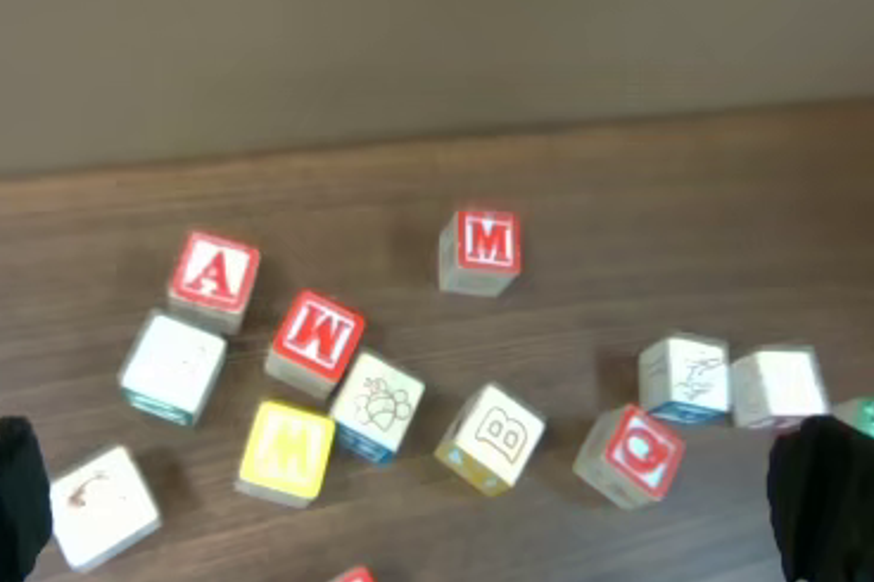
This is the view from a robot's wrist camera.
Taken left-right from the claw, the yellow block at <290, 440> is located 50 millimeters to the left.
Measured from the camera, the yellow block at <290, 440> is 290 millimeters away.
To bring the tool in line with the bee block at <376, 405>, nudge it left.
Along the gripper's pointing direction, the bee block at <376, 405> lies ahead of the fingertips by 165 millimeters.
